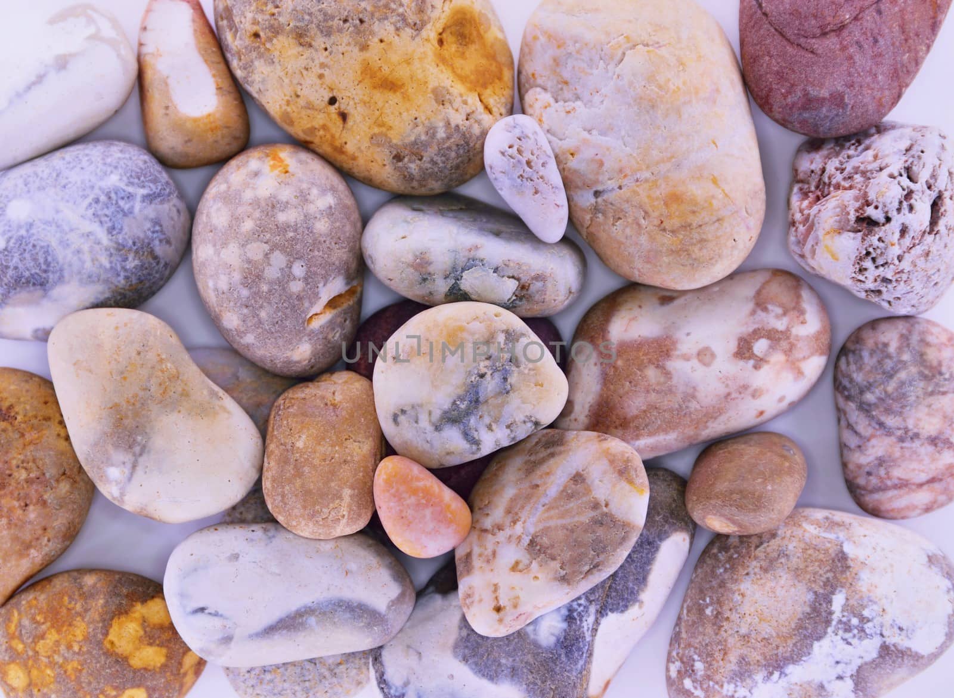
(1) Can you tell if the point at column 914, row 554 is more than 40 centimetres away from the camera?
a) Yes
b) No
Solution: b
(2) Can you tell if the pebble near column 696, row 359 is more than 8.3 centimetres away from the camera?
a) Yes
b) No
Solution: a
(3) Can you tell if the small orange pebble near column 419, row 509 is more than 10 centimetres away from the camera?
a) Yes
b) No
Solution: a
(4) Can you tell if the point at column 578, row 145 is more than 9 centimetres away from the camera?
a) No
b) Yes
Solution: b
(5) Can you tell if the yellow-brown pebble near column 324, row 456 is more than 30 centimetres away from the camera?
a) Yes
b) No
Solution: b
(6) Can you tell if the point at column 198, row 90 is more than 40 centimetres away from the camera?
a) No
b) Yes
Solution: a
